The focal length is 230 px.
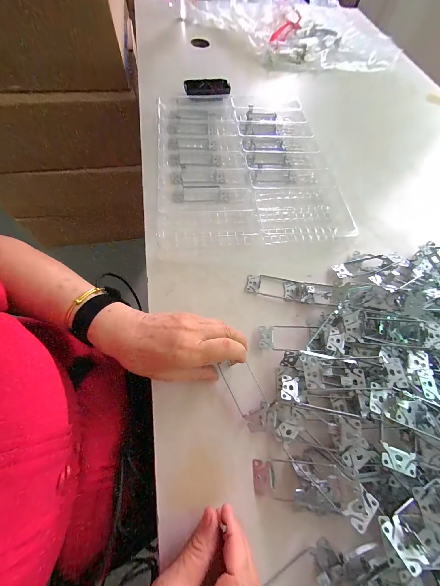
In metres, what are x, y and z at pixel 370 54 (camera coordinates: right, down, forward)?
(0.463, -0.731, 0.700)

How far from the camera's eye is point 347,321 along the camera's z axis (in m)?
0.310

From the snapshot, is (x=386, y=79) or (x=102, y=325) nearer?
(x=102, y=325)

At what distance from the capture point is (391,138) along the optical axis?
1.981 ft

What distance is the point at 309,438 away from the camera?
272mm

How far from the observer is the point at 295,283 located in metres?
0.369

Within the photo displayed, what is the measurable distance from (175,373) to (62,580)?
0.782 feet

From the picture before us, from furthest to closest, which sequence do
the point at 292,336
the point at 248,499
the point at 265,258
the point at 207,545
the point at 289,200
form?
the point at 289,200, the point at 265,258, the point at 292,336, the point at 248,499, the point at 207,545

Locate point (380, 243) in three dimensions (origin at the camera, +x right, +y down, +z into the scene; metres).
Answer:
(0.303, -0.094, 0.430)

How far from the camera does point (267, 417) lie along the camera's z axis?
10.59 inches

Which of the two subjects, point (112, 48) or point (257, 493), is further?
point (112, 48)

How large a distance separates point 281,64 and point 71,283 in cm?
84.7

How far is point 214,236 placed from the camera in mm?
397

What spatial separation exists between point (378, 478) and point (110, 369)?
1.152 feet

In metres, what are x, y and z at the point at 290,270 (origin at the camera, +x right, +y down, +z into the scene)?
(0.117, -0.037, 0.380)

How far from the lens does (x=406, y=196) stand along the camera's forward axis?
1.545ft

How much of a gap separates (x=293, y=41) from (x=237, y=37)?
6.74 inches

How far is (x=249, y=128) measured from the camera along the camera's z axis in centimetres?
52.2

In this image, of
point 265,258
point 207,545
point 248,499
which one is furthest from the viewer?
point 265,258

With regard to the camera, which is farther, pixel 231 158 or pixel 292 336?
pixel 231 158

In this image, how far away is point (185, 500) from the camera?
245mm

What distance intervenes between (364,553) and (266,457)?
114 mm

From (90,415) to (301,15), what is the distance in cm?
125.7
